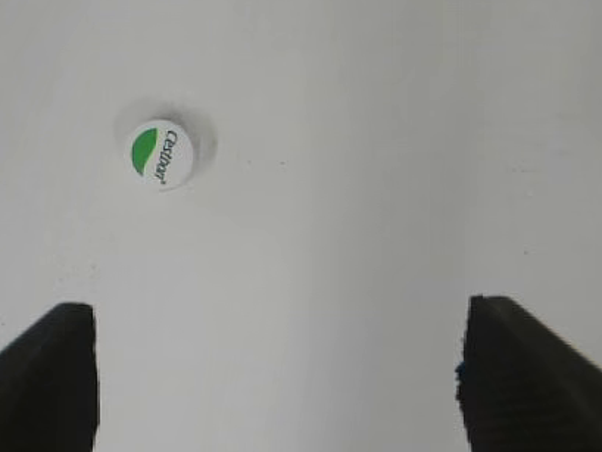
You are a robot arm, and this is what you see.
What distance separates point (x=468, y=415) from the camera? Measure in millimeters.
Somewhere near 121 mm.
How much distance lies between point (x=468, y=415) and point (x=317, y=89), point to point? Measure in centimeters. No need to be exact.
approx 21 cm
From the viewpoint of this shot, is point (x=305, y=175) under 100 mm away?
nope
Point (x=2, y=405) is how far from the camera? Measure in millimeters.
About 86 mm from the camera.
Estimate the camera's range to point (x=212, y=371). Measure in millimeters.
Roughly 324 mm from the viewpoint.
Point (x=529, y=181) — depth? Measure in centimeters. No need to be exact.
Looks like 32 cm.
